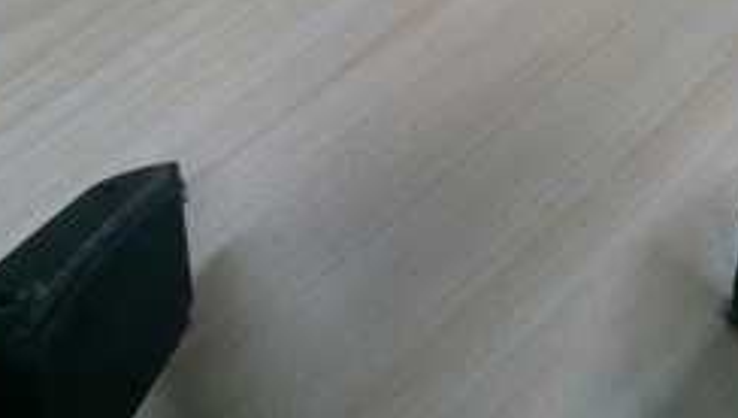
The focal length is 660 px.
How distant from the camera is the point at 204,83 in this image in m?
0.127

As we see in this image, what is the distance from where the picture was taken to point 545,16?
12.9cm

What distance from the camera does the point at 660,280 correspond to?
108mm

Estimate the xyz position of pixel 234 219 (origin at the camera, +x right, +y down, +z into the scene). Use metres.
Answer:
(-0.023, 0.002, 0.116)

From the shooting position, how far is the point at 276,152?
0.120m

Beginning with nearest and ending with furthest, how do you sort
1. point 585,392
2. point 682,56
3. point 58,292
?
point 58,292 → point 585,392 → point 682,56

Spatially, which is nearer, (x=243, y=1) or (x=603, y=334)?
(x=603, y=334)

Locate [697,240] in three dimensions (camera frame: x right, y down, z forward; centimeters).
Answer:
(5.6, 0.5, 11.0)

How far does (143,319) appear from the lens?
8.0 centimetres

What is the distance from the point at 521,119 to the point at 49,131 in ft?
0.288

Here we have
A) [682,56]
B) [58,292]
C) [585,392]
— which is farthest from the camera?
[682,56]

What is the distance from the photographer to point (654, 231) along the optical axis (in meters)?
0.111

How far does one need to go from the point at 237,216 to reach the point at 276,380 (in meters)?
0.029

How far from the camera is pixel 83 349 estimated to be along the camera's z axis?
2.68 inches

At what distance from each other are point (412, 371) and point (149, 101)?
0.229 ft

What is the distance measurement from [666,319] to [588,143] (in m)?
0.033

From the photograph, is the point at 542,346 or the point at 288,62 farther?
the point at 288,62

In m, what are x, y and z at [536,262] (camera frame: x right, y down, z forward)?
(0.028, 0.009, 0.110)

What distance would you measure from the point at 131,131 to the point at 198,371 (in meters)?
0.046

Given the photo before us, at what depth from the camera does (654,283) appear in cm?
10.7

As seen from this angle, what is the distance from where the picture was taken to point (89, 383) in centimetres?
6.9

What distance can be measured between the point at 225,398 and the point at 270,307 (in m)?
0.015

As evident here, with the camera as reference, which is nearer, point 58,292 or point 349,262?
point 58,292
